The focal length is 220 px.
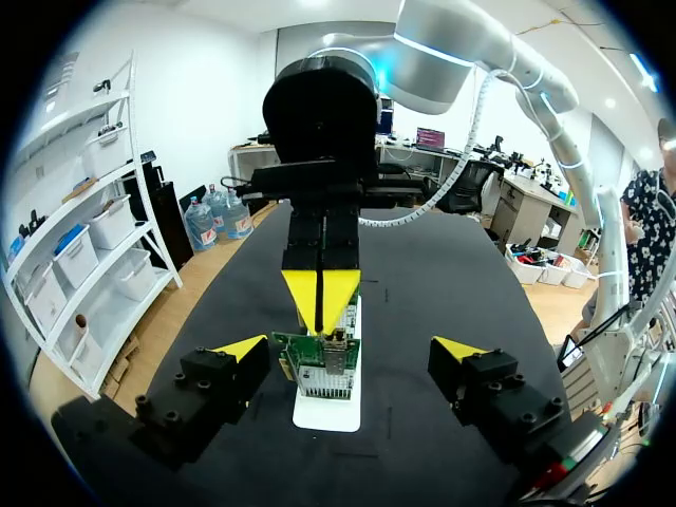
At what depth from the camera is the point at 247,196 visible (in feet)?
0.493

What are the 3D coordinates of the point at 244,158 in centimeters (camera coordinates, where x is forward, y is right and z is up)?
(261.7, -143.7, 137.4)

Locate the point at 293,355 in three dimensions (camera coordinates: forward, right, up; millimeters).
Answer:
(161, -44, -77)

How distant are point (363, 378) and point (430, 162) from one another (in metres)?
2.835

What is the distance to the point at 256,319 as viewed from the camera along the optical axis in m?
0.334

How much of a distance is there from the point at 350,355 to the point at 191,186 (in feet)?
8.219

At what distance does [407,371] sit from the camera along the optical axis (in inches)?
10.78

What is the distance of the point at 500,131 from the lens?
2.115 meters

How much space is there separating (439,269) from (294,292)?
0.406 metres

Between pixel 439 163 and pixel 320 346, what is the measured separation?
2794 millimetres

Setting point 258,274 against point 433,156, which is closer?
point 258,274

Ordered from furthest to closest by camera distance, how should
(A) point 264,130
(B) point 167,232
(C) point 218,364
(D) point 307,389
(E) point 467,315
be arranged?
(A) point 264,130
(B) point 167,232
(E) point 467,315
(D) point 307,389
(C) point 218,364

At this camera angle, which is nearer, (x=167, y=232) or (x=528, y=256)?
(x=167, y=232)

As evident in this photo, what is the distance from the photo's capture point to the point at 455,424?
0.201 meters

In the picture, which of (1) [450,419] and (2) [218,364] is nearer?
(2) [218,364]

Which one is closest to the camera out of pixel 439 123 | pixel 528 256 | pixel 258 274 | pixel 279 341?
pixel 279 341

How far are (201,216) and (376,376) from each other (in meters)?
1.934

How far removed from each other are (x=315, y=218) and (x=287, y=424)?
240 mm

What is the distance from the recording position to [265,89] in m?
2.457

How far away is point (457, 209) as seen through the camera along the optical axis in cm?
174.2

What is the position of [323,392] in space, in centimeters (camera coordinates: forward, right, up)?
(19.7, -2.5, -13.7)

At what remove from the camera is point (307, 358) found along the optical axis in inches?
6.50

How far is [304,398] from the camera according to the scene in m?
0.233
